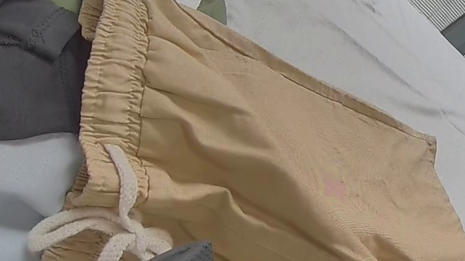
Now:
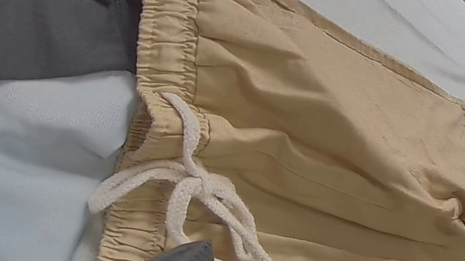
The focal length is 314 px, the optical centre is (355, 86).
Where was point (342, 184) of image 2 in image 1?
[285, 240]
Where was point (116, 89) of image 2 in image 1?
[57, 151]
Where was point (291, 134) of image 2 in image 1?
[234, 189]
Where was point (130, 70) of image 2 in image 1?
[72, 130]
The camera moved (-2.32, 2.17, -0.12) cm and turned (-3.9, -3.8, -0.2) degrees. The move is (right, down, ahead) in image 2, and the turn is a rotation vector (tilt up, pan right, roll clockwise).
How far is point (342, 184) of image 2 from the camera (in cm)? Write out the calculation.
In image 1: (285, 240)
Lens distortion: too large to triangulate
Depth by eye ~ 18.5 cm
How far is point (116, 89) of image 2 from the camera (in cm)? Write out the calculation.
In image 1: (57, 151)
Lens distortion: too large to triangulate
Depth by eye ~ 12.7 cm
